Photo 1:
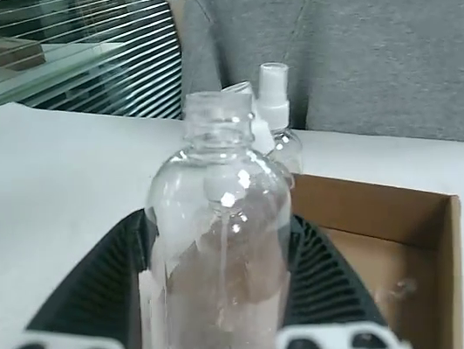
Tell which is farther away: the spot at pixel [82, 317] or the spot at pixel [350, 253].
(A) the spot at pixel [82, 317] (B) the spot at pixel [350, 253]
B
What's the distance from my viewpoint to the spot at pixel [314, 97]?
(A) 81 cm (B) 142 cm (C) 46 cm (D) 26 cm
C
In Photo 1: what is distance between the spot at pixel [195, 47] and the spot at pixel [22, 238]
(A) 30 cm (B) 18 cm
A
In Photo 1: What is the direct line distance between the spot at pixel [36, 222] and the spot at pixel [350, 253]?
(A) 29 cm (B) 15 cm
A
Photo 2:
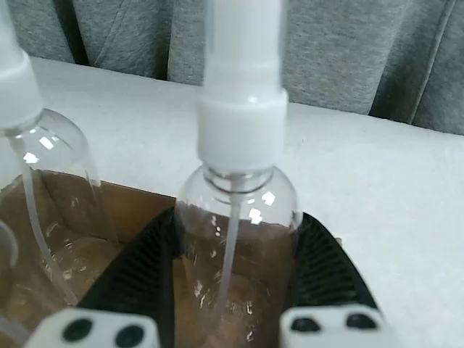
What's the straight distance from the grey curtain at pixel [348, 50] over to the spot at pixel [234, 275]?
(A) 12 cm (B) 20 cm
B
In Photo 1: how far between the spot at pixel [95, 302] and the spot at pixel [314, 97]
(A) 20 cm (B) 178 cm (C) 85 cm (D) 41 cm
D
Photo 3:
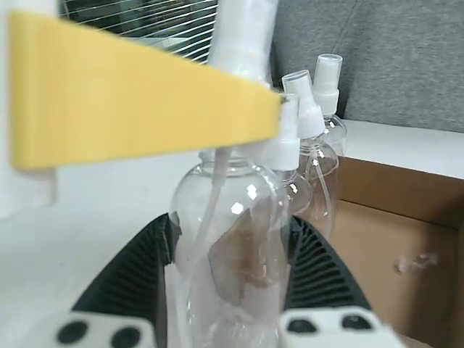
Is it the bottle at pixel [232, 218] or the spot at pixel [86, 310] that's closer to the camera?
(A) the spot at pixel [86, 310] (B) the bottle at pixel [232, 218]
A
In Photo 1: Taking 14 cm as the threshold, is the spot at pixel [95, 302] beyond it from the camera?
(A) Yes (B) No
B
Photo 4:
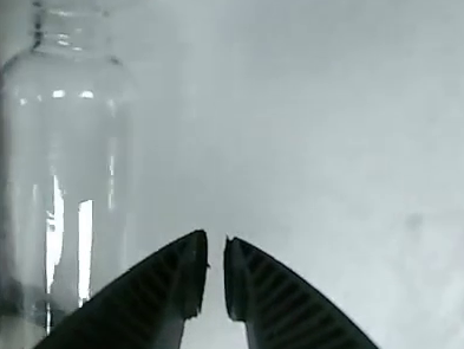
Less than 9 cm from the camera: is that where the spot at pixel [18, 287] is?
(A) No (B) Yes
A
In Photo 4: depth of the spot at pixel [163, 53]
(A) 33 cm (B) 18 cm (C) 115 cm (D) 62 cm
B
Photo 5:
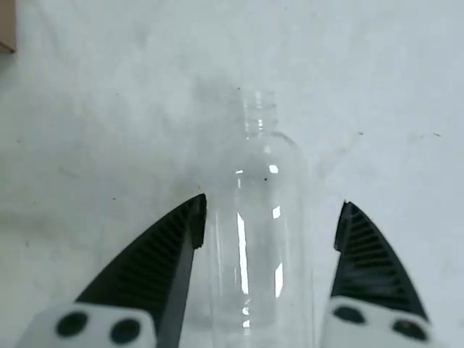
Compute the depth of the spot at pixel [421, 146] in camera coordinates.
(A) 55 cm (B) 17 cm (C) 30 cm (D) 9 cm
B
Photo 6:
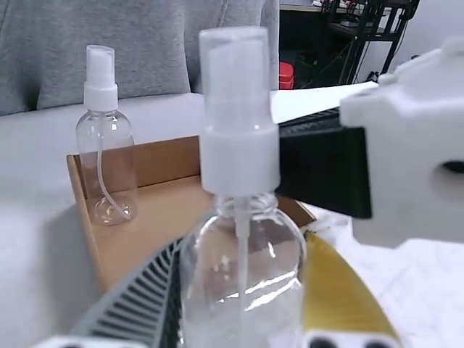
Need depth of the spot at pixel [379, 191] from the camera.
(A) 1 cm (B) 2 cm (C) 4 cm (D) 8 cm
D
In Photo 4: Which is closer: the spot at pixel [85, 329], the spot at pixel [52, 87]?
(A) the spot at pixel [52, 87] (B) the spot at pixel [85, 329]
B
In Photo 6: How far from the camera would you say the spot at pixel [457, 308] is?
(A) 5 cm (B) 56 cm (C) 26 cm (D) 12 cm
C
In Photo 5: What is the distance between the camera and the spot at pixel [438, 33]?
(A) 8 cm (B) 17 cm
B
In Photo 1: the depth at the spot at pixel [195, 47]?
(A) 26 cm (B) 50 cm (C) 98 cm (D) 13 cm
B
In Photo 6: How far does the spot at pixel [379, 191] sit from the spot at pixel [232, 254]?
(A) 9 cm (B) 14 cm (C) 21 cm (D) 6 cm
D
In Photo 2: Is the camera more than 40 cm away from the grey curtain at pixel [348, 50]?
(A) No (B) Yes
A
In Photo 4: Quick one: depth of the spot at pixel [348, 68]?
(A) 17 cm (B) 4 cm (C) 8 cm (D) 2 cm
A
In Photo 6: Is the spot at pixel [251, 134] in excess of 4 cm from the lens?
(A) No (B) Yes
B
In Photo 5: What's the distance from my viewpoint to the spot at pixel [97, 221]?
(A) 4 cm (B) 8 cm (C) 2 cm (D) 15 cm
D
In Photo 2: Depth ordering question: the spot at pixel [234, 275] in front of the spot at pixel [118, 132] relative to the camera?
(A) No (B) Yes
B
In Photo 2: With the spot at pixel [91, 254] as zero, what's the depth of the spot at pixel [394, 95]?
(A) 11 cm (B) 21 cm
A
